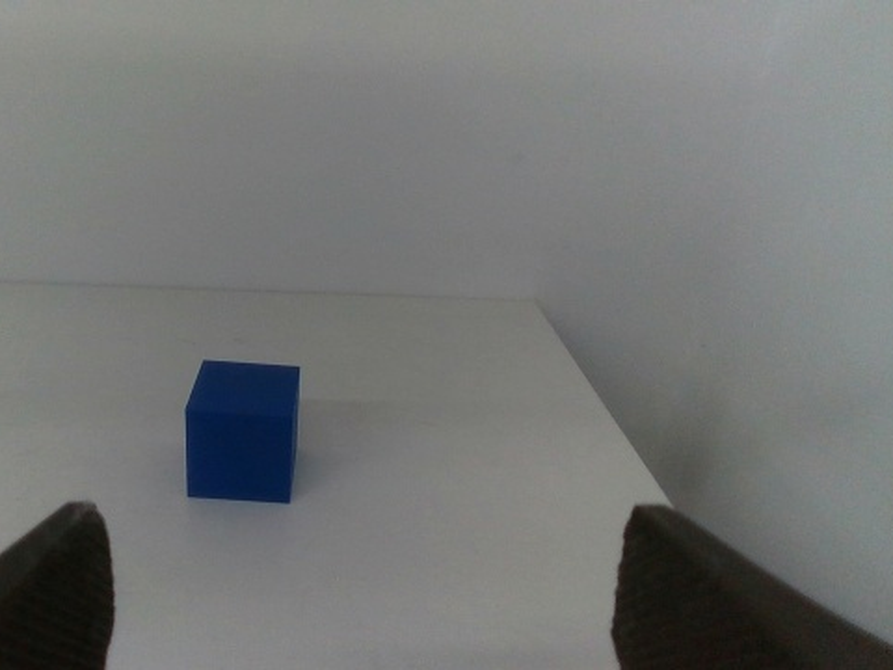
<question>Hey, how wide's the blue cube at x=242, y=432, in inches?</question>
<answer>2.1 in</answer>
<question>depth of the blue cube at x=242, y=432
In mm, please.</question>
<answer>396 mm</answer>
